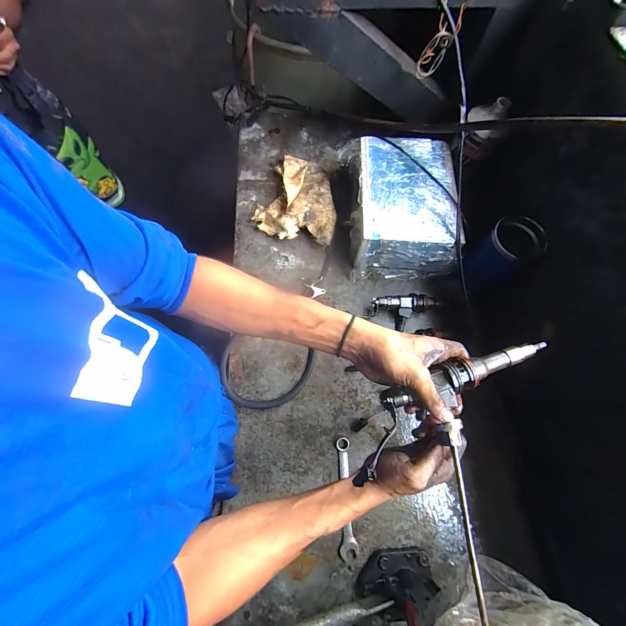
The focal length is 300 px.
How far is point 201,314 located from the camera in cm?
36.1

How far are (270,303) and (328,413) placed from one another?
0.947 feet

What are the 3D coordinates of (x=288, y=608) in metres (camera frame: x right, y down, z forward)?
(-0.037, 0.443, 0.450)

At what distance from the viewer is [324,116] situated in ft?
2.46

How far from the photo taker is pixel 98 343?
0.23m

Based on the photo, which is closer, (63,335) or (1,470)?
(1,470)

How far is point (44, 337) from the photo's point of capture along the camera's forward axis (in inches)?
7.24

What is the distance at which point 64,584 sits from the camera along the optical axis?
17.5 centimetres

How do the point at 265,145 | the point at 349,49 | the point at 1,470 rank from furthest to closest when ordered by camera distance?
the point at 265,145
the point at 349,49
the point at 1,470

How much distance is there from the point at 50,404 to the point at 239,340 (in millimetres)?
402

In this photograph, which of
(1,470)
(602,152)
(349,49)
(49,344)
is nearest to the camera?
(1,470)

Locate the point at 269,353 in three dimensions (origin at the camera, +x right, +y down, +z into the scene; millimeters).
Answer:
(-84, 77, 579)

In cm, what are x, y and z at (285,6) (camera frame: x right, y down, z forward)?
(-4.3, -47.7, 46.7)

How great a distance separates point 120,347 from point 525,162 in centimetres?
65.9

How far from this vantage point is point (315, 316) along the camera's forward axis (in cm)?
34.3

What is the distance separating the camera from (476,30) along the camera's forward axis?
1.696ft

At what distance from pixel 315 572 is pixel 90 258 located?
0.54m

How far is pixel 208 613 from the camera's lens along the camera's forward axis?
0.28 metres

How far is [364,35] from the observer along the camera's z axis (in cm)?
51.6

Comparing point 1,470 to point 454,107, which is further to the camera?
point 454,107

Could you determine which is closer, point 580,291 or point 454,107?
point 580,291

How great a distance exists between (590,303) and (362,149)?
1.571 ft

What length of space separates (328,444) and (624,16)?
714 mm
